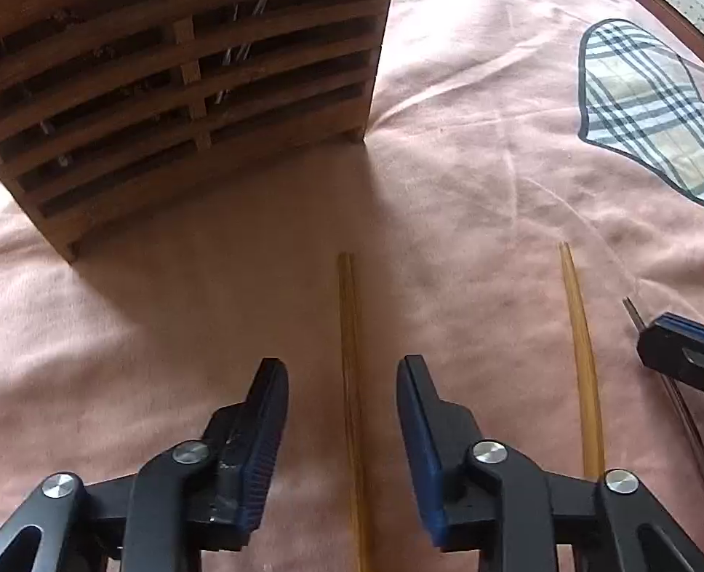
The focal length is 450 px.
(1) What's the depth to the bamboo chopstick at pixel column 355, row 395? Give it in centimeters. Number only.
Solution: 13.9
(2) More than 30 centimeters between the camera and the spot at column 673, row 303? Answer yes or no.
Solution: no
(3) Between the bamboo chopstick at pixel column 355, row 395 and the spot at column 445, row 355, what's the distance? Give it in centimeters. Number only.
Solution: 3.3
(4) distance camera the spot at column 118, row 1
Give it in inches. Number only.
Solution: 3.3
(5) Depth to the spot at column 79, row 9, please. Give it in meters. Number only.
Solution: 0.080
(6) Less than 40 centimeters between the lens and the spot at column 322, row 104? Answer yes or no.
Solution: yes
